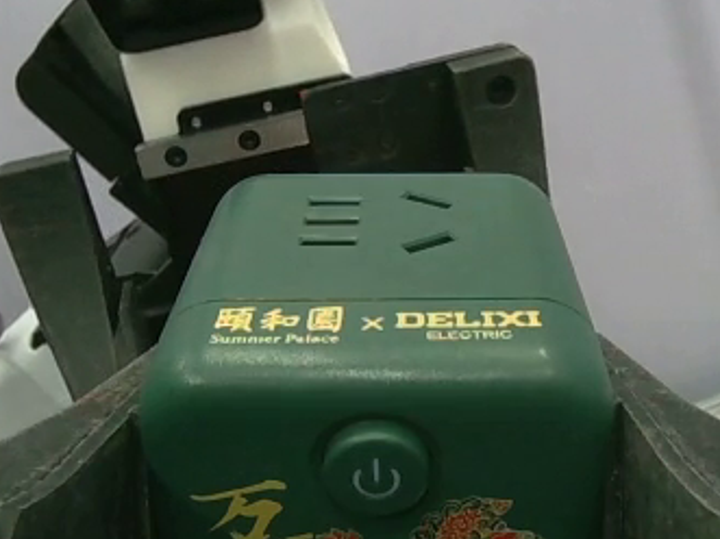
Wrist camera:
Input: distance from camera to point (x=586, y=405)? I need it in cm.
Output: 9.5 centimetres
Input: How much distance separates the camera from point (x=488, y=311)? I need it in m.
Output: 0.102 metres
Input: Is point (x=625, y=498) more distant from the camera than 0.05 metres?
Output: Yes
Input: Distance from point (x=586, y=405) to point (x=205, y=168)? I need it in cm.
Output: 16.1 centimetres
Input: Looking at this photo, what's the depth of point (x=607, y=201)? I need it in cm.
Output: 66.9 centimetres
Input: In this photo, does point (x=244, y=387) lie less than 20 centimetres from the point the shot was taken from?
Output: Yes
